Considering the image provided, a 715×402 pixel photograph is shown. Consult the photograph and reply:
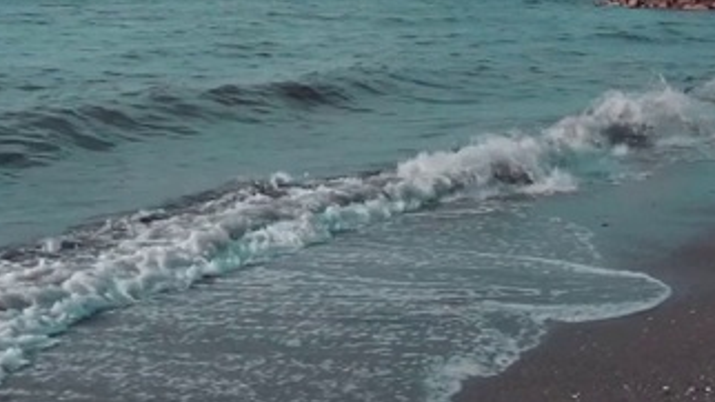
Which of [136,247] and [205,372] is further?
[136,247]

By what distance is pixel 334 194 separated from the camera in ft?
32.9

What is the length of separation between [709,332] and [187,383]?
289cm

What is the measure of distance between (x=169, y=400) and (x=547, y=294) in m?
2.91

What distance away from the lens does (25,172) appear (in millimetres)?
11671

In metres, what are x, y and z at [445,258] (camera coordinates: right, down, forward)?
(0.63, 0.42, 8.08)

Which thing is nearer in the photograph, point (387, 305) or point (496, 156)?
point (387, 305)

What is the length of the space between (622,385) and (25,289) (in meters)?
3.58

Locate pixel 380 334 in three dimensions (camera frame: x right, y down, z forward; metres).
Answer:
(0.13, 0.74, 6.17)

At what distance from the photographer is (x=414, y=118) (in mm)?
16287

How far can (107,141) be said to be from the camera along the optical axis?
1359 centimetres

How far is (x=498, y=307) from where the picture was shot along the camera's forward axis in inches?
267

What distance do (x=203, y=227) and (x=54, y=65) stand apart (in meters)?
15.1

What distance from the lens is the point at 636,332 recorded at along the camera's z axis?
20.5 ft

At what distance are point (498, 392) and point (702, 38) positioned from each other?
33.2 metres

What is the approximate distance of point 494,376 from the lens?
555cm

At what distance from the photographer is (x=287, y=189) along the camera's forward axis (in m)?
10.3

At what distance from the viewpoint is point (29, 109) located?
14691mm

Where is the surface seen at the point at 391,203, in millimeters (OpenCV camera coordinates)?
(303, 23, 9971)

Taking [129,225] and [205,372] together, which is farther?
[129,225]

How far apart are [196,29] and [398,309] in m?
30.9

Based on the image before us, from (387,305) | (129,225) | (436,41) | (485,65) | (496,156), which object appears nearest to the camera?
(387,305)

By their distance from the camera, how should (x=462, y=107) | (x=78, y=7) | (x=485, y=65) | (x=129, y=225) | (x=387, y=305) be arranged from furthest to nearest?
(x=78, y=7)
(x=485, y=65)
(x=462, y=107)
(x=129, y=225)
(x=387, y=305)
